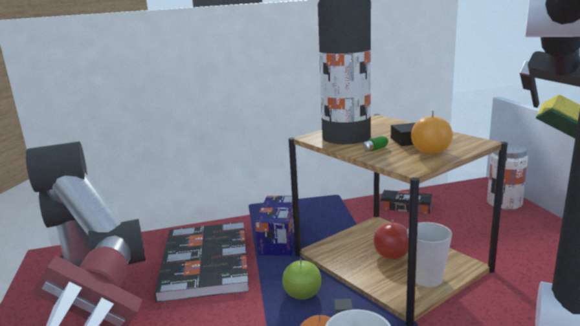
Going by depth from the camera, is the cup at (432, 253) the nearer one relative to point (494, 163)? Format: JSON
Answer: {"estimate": true}
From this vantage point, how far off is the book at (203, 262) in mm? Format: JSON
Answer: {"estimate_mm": 931}
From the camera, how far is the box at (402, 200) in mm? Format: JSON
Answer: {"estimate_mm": 1128}
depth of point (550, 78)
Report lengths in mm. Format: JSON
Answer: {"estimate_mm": 763}
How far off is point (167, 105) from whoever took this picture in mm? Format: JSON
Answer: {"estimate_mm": 1238}
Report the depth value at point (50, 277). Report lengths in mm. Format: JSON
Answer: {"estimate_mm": 676}
